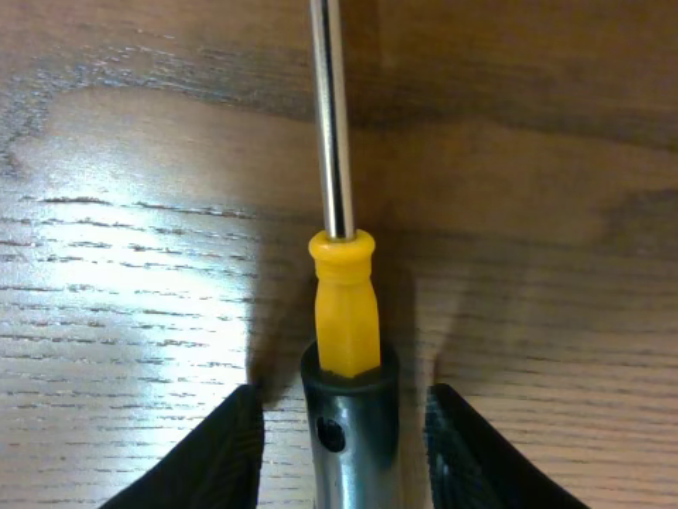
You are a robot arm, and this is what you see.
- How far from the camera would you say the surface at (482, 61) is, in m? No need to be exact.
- around 0.07 metres
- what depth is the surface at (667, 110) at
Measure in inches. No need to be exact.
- around 3 inches
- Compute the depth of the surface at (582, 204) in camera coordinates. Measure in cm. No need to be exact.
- around 8 centimetres
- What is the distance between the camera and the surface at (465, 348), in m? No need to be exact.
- around 0.09 metres
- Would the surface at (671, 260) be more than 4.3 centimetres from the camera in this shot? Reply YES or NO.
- YES
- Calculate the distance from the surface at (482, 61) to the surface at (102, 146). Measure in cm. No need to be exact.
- around 6 centimetres
